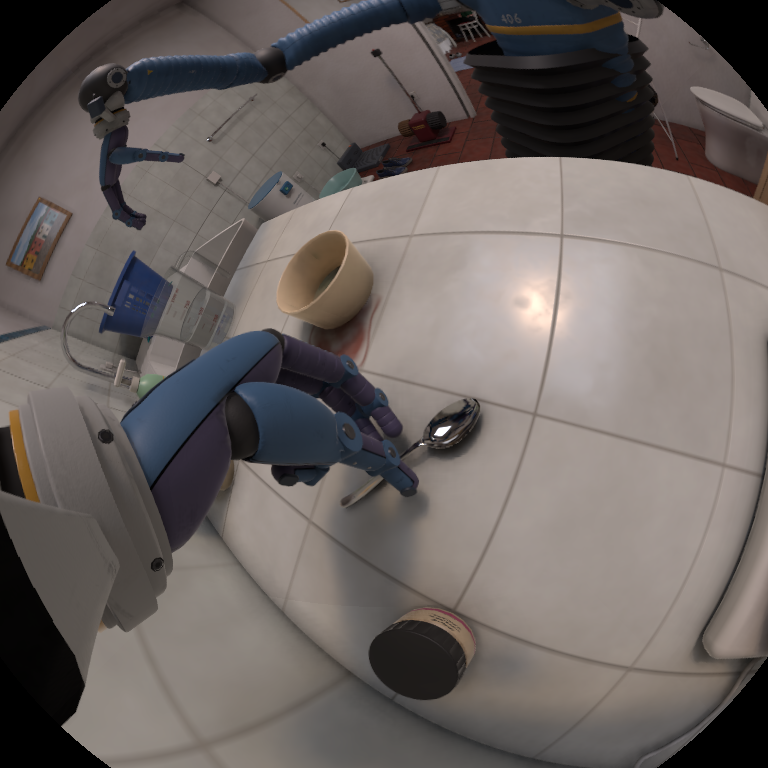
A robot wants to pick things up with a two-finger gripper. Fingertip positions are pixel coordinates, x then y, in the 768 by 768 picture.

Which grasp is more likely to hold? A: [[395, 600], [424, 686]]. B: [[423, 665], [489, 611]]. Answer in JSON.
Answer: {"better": "A", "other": "finger_hits_object"}

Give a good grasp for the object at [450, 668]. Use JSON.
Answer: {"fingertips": [[384, 613], [478, 674]]}

